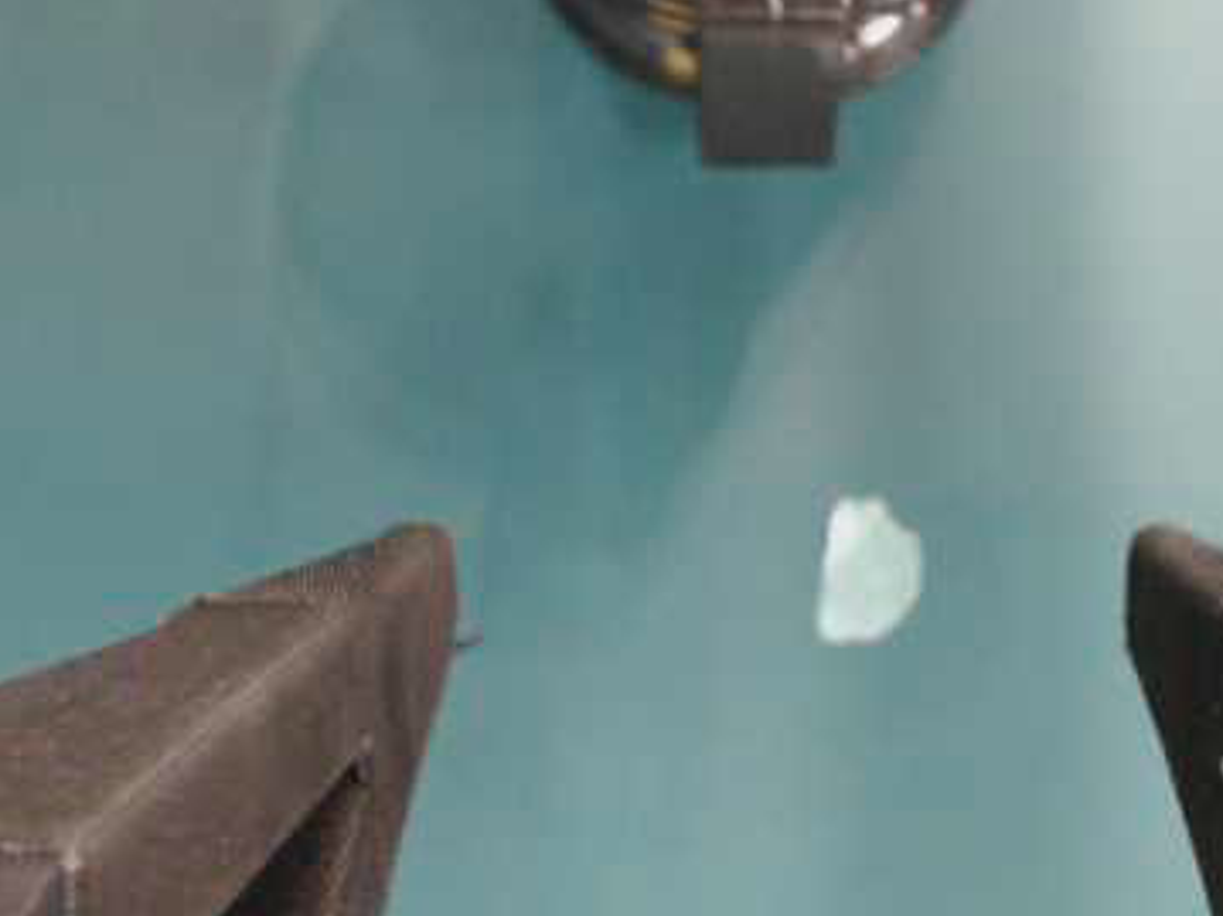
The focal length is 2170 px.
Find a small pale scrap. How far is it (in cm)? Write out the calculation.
Location: (877, 560)
Opposite edges: (870, 498), (870, 641)
Size in pixels = 641 − 498 = 143 px
Real size ≈ 1.8 cm
Depth = focal length × real size / size in pixels = 2170 × 1.8 / 143 = 27.3 cm
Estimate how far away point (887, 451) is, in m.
0.27
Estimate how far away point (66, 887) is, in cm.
9.4
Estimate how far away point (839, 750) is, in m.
0.26
